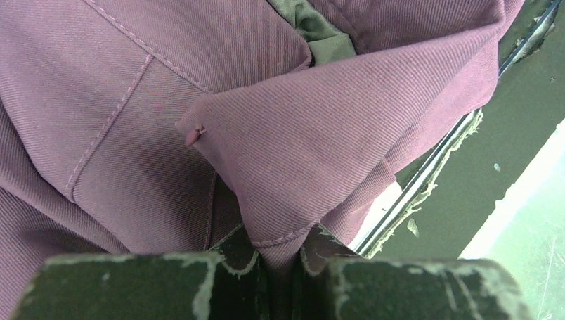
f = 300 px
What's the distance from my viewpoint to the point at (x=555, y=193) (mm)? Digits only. 187
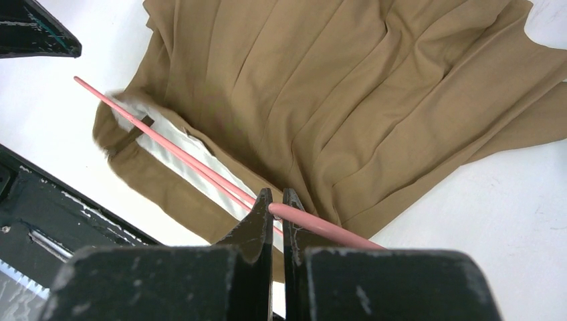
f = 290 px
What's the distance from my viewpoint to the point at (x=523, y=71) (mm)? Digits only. 315
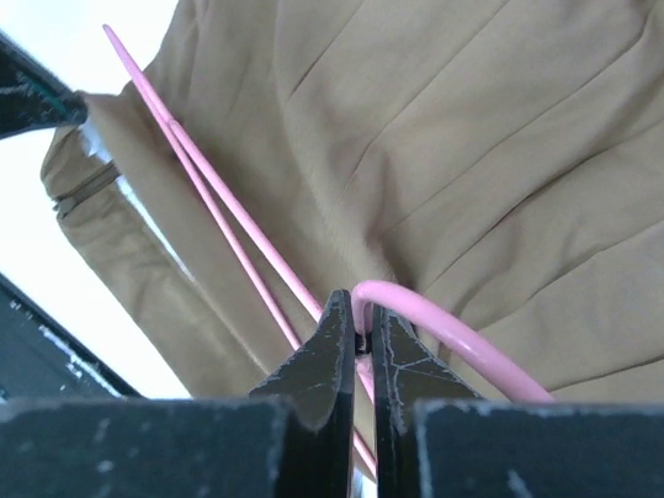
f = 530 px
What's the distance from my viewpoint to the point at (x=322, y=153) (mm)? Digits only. 308
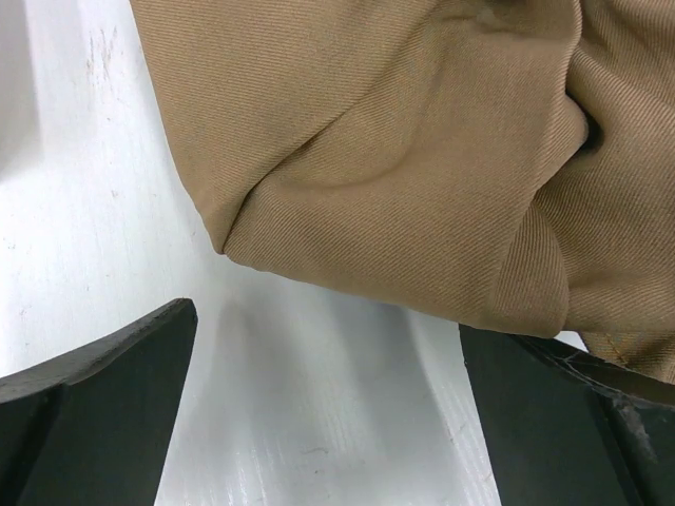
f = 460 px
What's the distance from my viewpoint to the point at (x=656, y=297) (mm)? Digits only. 87
